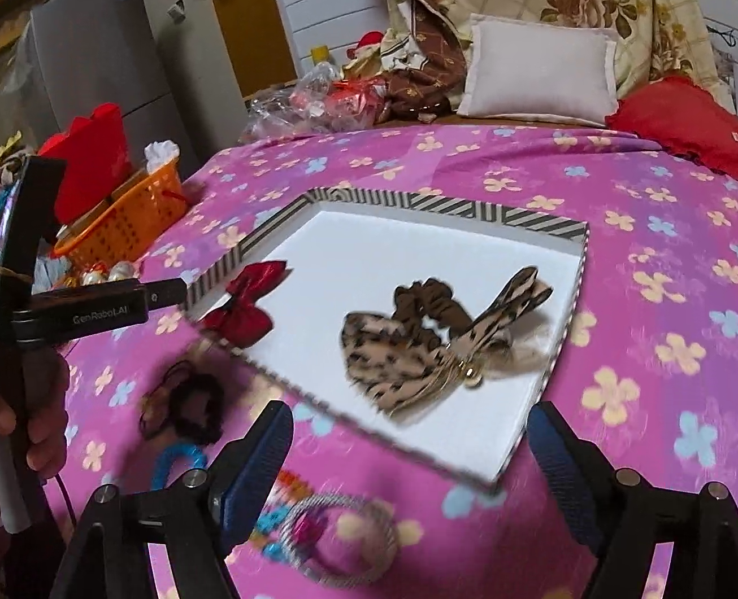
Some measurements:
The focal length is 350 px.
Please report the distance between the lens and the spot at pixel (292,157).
28 inches
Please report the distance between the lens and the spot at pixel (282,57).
44 inches
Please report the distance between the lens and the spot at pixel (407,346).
8 inches
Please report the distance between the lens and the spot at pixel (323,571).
6 inches
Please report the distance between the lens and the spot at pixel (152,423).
10 inches
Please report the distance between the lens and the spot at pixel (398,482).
7 inches
